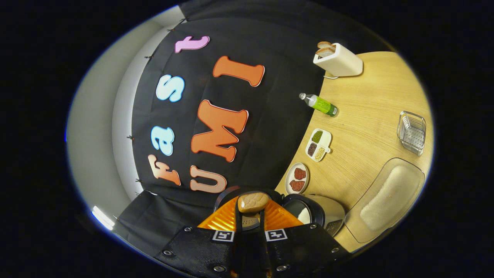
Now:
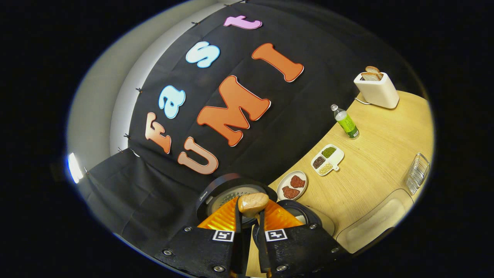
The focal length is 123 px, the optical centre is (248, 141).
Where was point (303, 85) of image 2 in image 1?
[270, 84]
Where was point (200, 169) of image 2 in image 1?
[213, 189]
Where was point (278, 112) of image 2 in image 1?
[258, 117]
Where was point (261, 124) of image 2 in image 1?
[248, 133]
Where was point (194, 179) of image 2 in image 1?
[211, 199]
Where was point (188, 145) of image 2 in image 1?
[194, 173]
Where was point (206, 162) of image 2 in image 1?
[215, 182]
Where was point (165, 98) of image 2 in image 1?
[156, 139]
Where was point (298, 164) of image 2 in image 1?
[296, 157]
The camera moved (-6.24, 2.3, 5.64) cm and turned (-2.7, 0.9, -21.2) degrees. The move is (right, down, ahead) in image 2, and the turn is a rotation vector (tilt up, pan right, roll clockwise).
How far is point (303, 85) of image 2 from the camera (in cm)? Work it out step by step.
In image 1: (270, 84)
Lens distortion: too large to triangulate
Estimated depth ≈ 57.4 cm
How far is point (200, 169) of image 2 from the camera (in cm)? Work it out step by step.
In image 1: (213, 189)
Lens distortion: too large to triangulate
Estimated depth ≈ 86.7 cm
